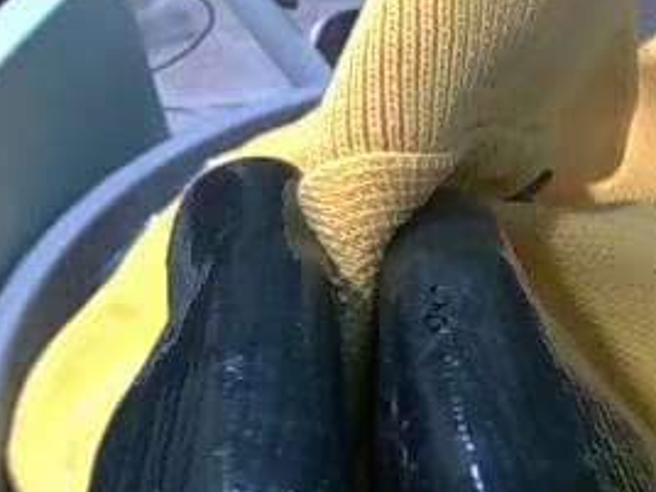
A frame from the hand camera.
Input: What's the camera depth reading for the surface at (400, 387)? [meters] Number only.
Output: 0.068
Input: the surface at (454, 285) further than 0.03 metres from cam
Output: yes
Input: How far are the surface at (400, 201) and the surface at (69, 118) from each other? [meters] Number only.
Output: 0.355
